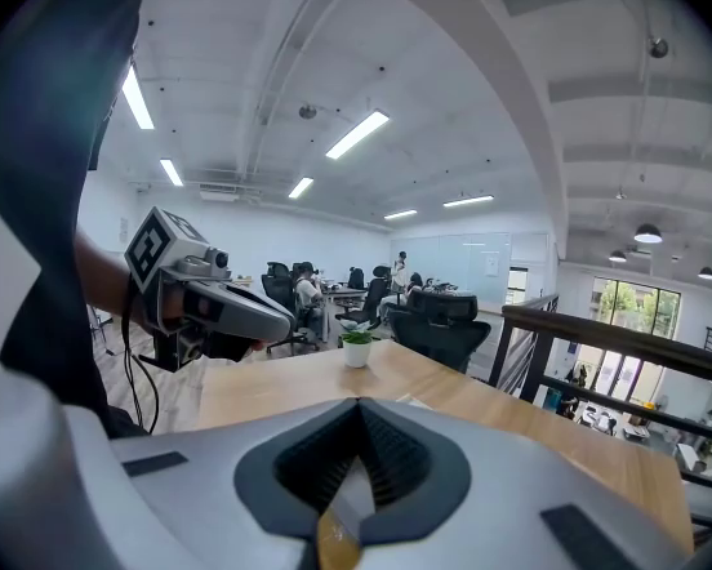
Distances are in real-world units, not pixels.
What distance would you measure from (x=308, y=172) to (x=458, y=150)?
3.454 m

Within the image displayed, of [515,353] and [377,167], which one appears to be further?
[377,167]

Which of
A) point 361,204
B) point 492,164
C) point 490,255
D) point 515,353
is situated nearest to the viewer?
point 515,353

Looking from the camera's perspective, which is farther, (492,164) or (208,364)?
(492,164)

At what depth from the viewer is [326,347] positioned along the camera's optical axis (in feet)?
8.895

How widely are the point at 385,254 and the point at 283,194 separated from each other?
155.62 inches

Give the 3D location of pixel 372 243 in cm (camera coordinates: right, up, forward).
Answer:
(55.4, 145.2, 666.4)

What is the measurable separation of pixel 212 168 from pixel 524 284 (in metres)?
8.048

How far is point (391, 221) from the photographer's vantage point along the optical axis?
6.663 metres

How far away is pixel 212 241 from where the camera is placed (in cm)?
428.8

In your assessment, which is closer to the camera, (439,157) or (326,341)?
(326,341)

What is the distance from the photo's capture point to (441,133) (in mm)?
3017

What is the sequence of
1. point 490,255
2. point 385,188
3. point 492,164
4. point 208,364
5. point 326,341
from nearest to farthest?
1. point 208,364
2. point 326,341
3. point 492,164
4. point 490,255
5. point 385,188

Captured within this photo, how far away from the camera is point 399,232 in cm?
645.1

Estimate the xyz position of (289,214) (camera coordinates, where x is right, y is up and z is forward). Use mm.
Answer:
(-1885, 2030, 5294)

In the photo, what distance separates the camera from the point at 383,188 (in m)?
5.555

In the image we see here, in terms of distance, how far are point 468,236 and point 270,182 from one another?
5.378m

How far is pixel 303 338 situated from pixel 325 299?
0.642 metres

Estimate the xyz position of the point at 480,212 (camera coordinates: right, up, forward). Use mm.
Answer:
(3282, 1985, 4556)

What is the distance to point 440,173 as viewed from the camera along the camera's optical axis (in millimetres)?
4438

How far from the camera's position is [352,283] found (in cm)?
630.9

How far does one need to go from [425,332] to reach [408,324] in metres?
0.096

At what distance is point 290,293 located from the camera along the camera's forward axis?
6.972 feet
